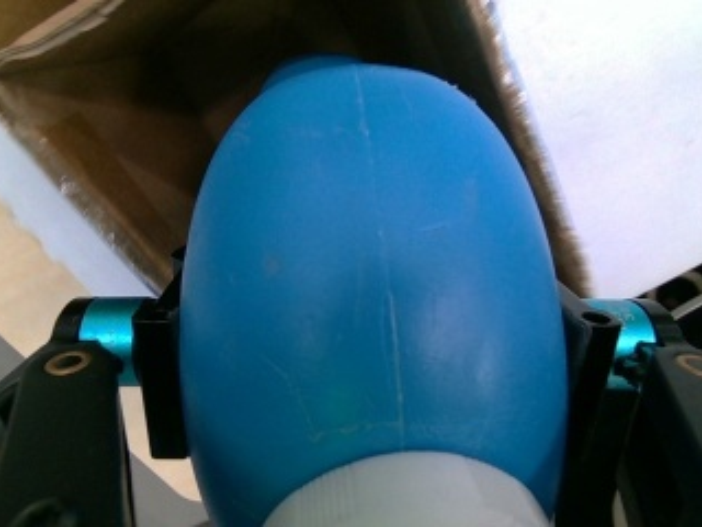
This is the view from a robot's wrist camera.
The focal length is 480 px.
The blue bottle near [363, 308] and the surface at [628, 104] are 0.290 m apart.
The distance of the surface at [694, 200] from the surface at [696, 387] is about 0.308 m.
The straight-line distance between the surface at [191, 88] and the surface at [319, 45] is 0.071 m.
